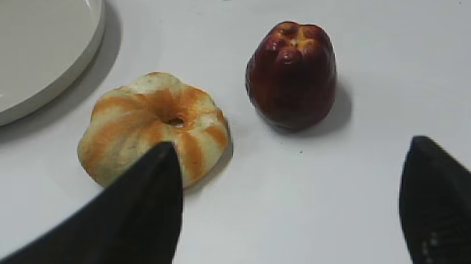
the apple est. width - 6.6 cm
real distance the orange-yellow pumpkin-like fruit at (151, 110) to the apple at (291, 70) - 11.9 cm
the orange-yellow pumpkin-like fruit at (151, 110) z distance from camera - 37.2 cm
depth at the apple - 33.2 cm
